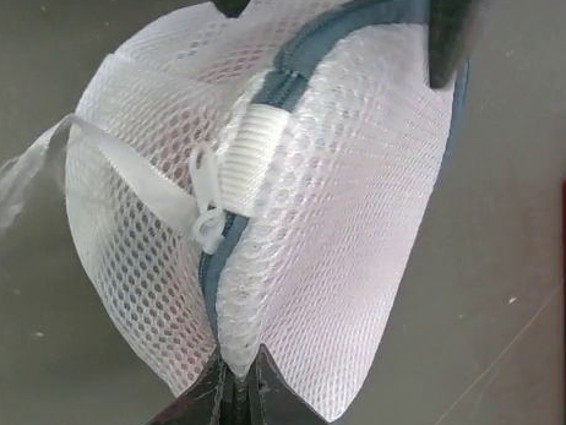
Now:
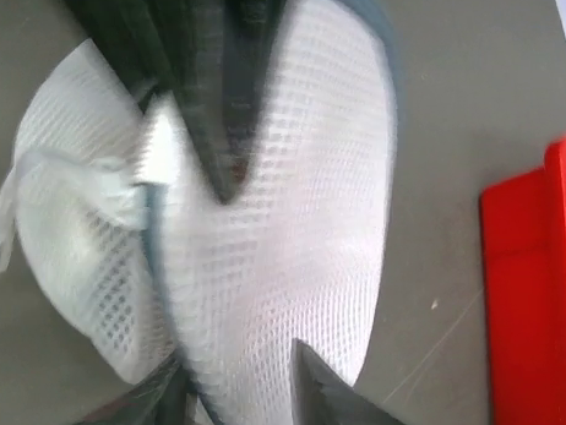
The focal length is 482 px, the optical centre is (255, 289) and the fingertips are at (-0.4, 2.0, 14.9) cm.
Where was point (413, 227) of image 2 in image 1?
[493, 218]
